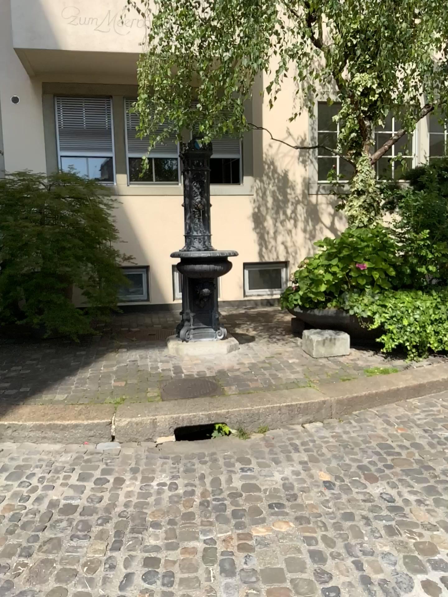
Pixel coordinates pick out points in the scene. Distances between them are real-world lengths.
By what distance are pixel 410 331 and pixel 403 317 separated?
141mm

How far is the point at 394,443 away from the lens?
3182 millimetres

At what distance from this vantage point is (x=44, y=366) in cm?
461

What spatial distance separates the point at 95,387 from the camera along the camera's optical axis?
416cm

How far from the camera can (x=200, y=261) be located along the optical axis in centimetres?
461

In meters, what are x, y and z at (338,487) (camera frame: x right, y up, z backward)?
(0.60, -1.01, -2.64)

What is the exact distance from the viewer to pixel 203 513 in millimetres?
2428

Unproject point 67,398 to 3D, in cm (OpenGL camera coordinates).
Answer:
(-124, -80, -393)

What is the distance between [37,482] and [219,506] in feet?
3.39

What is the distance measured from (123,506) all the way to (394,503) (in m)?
1.34

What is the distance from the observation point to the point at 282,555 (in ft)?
6.83

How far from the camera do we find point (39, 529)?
2.29m

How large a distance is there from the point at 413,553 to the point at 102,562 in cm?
129

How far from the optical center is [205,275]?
184 inches

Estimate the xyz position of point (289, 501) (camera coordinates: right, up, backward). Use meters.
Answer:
(0.32, -1.03, -2.51)

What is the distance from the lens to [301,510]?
2416 mm
